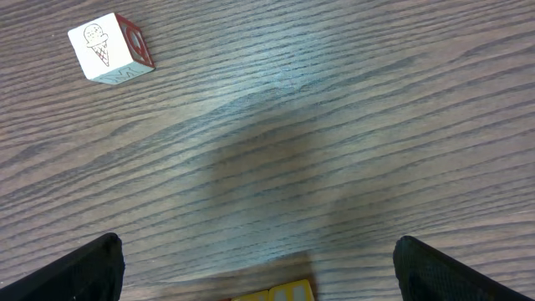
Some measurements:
I need the approach-axis distance from the fingertips to the cream cube. In millimeters, please. Answer in JSON.
=> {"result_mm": 91}
How do I reposition the tool tip sideways and up or down so it's aimed at the cream cube in millimeters? Answer in JSON. Positive means left and down.
=> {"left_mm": 89, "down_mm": -63}
